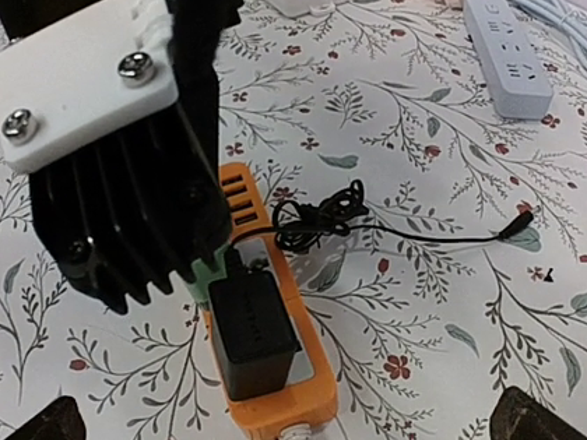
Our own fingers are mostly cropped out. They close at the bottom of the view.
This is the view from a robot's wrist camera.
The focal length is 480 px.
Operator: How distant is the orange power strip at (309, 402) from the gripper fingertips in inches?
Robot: 4.2
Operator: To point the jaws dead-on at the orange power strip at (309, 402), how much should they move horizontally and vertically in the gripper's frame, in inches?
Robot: right 0.4, then down 3.1
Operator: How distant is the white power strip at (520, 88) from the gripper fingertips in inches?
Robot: 12.4
